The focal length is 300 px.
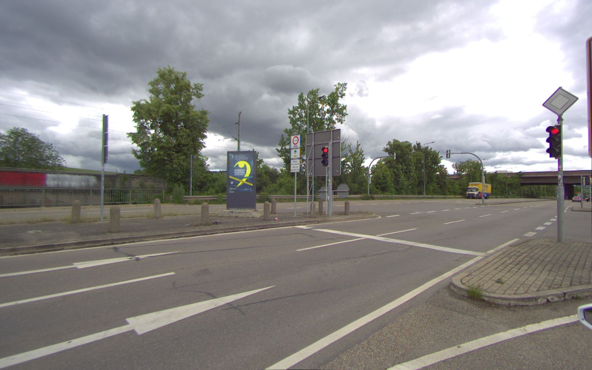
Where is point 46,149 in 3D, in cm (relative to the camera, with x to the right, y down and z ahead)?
(-3511, -509, 4227)

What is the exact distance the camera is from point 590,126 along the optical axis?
8.36m

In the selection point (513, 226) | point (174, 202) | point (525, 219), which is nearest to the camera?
point (513, 226)

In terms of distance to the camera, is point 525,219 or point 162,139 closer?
point 525,219

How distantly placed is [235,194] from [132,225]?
5.46m

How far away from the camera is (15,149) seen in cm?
3849

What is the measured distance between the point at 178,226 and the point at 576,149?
43.8 ft

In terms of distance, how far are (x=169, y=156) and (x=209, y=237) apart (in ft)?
58.5

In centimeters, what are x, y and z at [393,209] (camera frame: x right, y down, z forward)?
(611, 140, 1956)

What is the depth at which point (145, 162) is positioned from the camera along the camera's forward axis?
2351 centimetres

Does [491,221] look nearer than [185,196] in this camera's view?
Yes

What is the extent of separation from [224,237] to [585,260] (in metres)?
8.02

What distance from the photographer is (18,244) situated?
254 inches

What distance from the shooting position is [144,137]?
2209cm

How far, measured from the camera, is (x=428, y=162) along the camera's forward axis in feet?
213

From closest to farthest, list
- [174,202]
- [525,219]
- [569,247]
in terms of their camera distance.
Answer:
1. [569,247]
2. [525,219]
3. [174,202]

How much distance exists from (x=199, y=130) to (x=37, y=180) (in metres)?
12.2

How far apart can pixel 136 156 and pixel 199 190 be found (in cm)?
551

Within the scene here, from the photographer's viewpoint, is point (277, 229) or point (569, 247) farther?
point (277, 229)

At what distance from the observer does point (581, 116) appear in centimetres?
843

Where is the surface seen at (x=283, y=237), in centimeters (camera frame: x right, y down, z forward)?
(-43, 138, 870)

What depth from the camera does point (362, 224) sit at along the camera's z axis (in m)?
12.2

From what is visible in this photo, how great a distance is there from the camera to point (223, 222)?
10.7 meters
